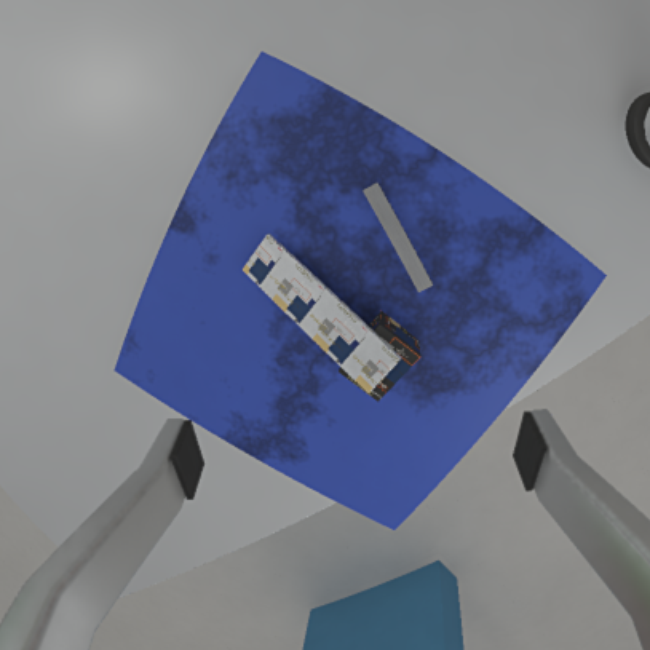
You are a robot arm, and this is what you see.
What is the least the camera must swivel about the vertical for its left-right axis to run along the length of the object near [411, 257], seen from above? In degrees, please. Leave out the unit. 59
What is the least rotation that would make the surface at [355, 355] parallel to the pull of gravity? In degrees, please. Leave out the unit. 72
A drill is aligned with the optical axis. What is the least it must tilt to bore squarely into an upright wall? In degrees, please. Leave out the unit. 69
